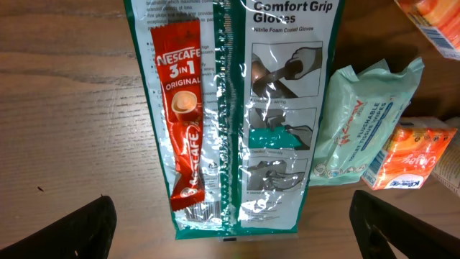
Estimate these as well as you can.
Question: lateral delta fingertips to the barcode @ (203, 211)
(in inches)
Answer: 1.0 in left

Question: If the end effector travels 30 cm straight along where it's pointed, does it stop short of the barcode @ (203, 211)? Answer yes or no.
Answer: no

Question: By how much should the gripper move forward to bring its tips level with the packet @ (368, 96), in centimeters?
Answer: 9.1 cm

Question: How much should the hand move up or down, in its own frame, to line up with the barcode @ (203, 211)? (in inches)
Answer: 4.0 in down

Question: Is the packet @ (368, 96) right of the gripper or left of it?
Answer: right

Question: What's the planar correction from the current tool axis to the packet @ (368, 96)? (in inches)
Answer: 4.0 in right and 0.9 in up

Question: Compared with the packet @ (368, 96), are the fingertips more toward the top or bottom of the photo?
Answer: bottom

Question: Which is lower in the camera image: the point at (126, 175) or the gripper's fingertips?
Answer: the gripper's fingertips

